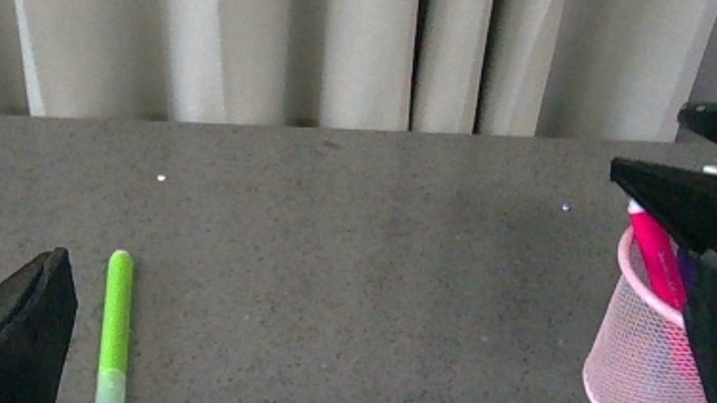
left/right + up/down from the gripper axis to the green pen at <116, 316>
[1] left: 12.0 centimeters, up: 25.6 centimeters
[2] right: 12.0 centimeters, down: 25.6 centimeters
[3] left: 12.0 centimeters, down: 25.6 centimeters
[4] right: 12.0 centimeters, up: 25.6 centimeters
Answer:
3
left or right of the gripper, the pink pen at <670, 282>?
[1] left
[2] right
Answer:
2
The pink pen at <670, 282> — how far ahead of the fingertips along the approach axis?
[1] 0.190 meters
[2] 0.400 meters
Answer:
1
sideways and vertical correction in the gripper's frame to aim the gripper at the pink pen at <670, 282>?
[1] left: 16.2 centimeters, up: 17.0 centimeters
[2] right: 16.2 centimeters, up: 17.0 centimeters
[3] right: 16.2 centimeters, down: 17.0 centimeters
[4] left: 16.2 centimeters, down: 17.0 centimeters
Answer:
3
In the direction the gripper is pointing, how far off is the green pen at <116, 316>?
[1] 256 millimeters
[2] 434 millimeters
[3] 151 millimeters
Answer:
1
